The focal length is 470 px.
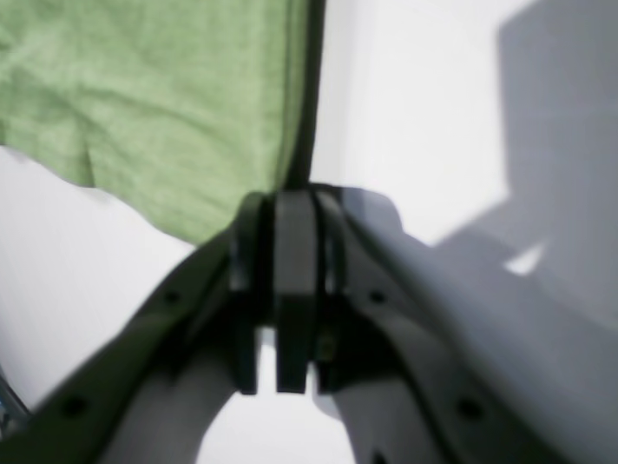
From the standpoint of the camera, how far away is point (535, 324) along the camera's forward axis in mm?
90

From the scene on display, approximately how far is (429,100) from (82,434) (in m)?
0.075

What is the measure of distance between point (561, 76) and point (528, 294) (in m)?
0.038

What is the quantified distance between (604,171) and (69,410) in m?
0.084

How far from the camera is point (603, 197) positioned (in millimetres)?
75

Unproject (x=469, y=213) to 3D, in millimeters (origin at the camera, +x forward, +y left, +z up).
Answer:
(90, -30, 3)

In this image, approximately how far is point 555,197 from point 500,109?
1.7 centimetres

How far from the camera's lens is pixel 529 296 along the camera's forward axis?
0.088 meters

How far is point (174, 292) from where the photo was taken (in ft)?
0.278

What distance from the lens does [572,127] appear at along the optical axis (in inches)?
2.90

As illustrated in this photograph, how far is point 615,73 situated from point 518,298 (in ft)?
0.134

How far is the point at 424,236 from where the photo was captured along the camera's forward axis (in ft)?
0.320

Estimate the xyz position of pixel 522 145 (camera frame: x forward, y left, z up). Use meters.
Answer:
(0.079, -0.035, 0.014)

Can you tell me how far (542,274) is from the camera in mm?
85

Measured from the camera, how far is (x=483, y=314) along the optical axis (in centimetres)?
9.6

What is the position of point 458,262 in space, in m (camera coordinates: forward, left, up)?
(0.095, -0.030, -0.006)

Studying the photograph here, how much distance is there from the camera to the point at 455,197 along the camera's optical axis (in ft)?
0.296

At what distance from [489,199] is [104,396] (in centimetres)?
7.1
